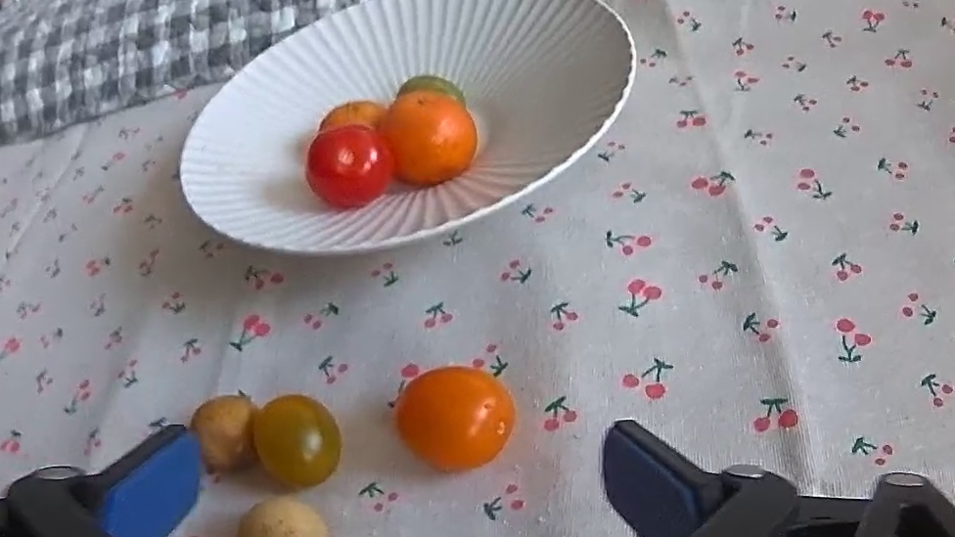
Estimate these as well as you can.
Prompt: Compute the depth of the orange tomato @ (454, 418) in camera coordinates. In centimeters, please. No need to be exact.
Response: 21 centimeters

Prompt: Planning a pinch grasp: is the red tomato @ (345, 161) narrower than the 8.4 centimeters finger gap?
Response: yes

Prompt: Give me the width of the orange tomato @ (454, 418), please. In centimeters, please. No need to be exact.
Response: 3 centimeters

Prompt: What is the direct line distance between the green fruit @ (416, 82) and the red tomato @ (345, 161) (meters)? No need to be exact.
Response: 0.07 meters

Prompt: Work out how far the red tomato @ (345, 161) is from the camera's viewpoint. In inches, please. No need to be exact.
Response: 11 inches

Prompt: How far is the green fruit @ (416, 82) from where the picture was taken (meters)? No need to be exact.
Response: 0.34 meters

